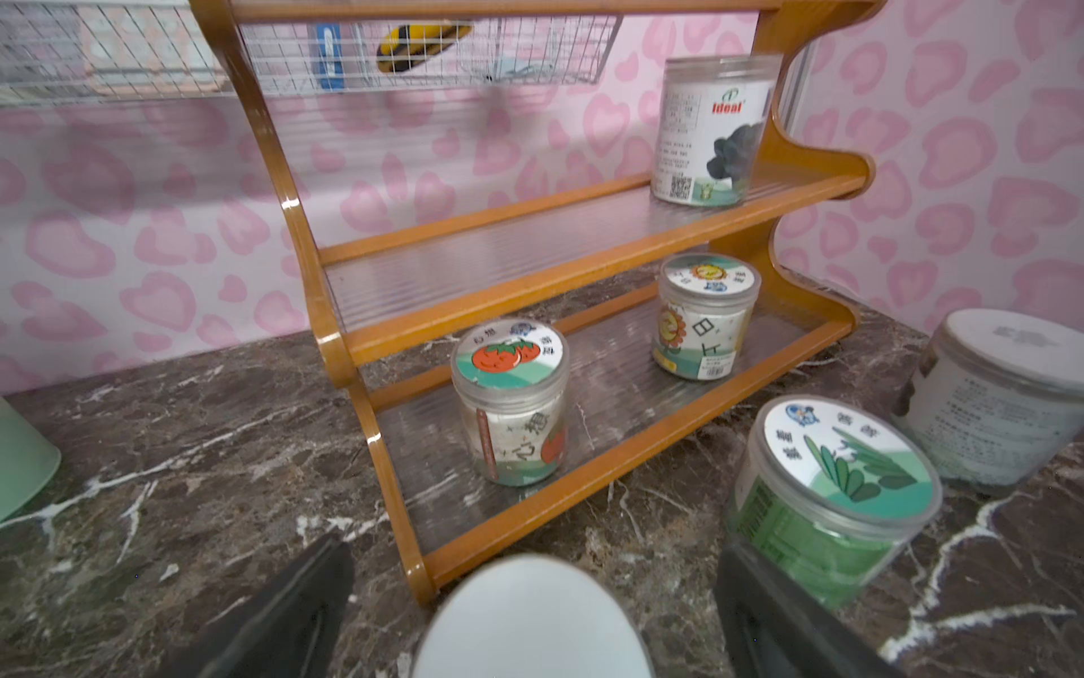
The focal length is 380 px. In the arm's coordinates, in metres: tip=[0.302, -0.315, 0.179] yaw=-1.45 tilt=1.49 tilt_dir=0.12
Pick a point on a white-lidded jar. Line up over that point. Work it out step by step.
White-lidded jar: pixel (531, 616)
Spot straight below the gripper: (539, 670)
Offset right in the image: about -0.003 m
Offset up in the image: about 0.015 m
Image right, in the arm's axes = (cos(yaw), sin(yaw)) = (cos(-1.45), sin(-1.45)) = (0.121, -0.993)
Image up, in the arm's axes = (-sin(yaw), cos(yaw)) = (0.993, 0.121)
Move = offset right * image right + offset up * image up = -0.003 * (0.121, -0.993) + 0.015 * (0.993, 0.121) = (0.015, 0.005) m
Target = tip + move = (0.302, -0.315) + (0.015, 0.005) = (0.317, -0.310) m
Length of the move = sqrt(0.015^2 + 0.005^2) = 0.016 m
Lined up already (within 0.02 m)? 0.016 < 0.02, so yes
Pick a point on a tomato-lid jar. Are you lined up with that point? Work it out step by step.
Tomato-lid jar: pixel (510, 404)
Spot straight below the gripper: (539, 670)
Offset right in the image: about -0.016 m
Offset up in the image: about 0.127 m
Image right, in the arm's axes = (cos(yaw), sin(yaw)) = (cos(-1.45), sin(-1.45)) = (0.121, -0.993)
Image up, in the arm's axes = (-sin(yaw), cos(yaw)) = (0.993, 0.121)
Move = offset right * image right + offset up * image up = -0.016 * (0.121, -0.993) + 0.127 * (0.993, 0.121) = (0.124, 0.031) m
Target = tip + move = (0.302, -0.315) + (0.124, 0.031) = (0.426, -0.284) m
Length of the move = sqrt(0.124^2 + 0.031^2) = 0.128 m
Lined up (within 0.02 m)? 0.128 >= 0.02, so no
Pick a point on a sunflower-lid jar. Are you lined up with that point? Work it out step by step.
Sunflower-lid jar: pixel (703, 317)
Spot straight below the gripper: (539, 670)
Offset right in the image: about 0.148 m
Offset up in the image: about 0.234 m
Image right, in the arm's axes = (cos(yaw), sin(yaw)) = (cos(-1.45), sin(-1.45)) = (0.121, -0.993)
Image up, in the arm's axes = (-sin(yaw), cos(yaw)) = (0.993, 0.121)
Move = offset right * image right + offset up * image up = 0.148 * (0.121, -0.993) + 0.234 * (0.993, 0.121) = (0.250, -0.119) m
Target = tip + move = (0.302, -0.315) + (0.250, -0.119) = (0.552, -0.434) m
Length of the move = sqrt(0.250^2 + (-0.119)^2) = 0.277 m
Lined up (within 0.02 m)? 0.277 >= 0.02, so no
